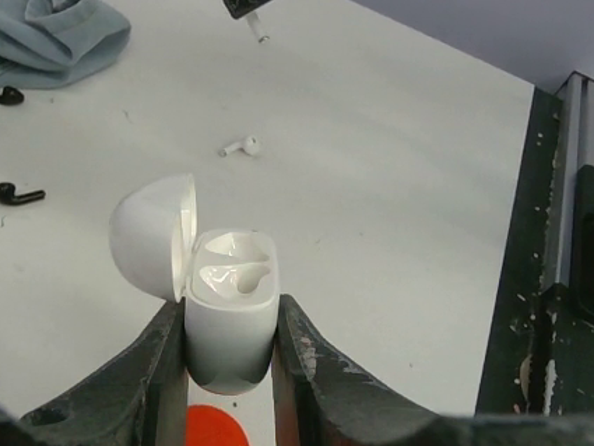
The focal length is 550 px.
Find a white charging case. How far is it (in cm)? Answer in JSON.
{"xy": [222, 269], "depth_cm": 12.2}
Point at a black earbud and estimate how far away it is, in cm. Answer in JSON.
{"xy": [2, 192], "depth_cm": 34.0}
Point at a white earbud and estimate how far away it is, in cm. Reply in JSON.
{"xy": [250, 146], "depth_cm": 42.8}
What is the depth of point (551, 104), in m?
0.62
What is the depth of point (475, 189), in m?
0.47
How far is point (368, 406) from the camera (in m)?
0.08
